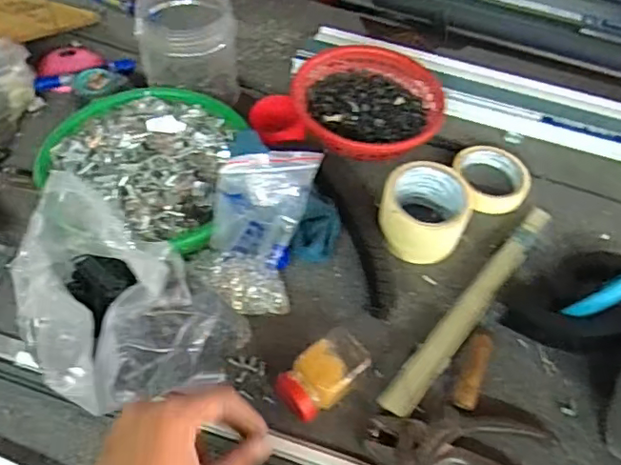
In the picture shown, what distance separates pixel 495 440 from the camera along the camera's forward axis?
0.53 meters

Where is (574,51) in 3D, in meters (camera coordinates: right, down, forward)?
(0.742, -0.507, 1.545)

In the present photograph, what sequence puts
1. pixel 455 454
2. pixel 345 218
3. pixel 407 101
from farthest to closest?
pixel 407 101, pixel 345 218, pixel 455 454

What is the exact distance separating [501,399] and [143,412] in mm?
363

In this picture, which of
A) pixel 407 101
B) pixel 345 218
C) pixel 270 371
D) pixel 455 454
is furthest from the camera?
pixel 407 101

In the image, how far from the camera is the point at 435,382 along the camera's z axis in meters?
0.55

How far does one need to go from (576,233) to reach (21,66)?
744 millimetres

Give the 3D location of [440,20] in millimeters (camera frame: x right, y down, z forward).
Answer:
(389, -634, 1645)

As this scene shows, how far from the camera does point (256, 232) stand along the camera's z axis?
0.58 meters

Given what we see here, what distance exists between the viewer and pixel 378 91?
77.5 cm

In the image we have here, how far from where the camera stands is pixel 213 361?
21.32 inches

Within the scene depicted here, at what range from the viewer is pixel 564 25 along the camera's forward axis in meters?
1.54

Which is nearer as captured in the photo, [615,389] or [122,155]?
[615,389]

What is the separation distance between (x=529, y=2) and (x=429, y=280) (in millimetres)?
1269

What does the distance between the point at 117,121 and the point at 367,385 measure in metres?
0.41

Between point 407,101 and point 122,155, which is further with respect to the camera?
point 407,101

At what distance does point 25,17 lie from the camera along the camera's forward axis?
797mm

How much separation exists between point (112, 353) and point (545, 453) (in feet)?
1.34

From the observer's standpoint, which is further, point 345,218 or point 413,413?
point 345,218

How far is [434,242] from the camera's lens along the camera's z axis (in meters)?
0.63

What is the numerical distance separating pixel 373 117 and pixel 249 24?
317 mm

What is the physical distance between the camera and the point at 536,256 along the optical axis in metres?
0.66

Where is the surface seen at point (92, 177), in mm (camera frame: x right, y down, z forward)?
(-239, -60, 605)
